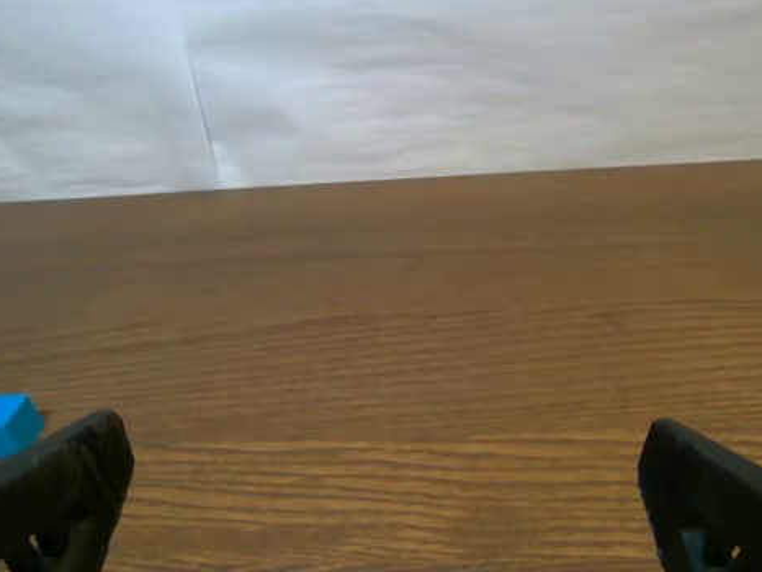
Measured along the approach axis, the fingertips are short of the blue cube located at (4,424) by 12.9 cm.
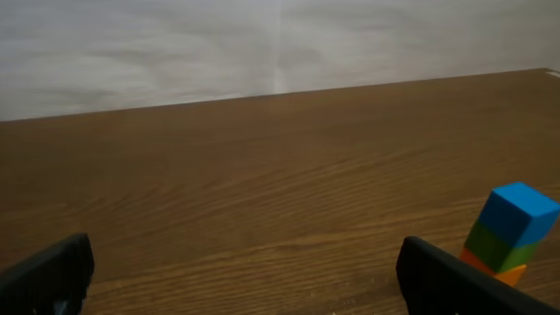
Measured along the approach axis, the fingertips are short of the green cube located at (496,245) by 10.1 cm.
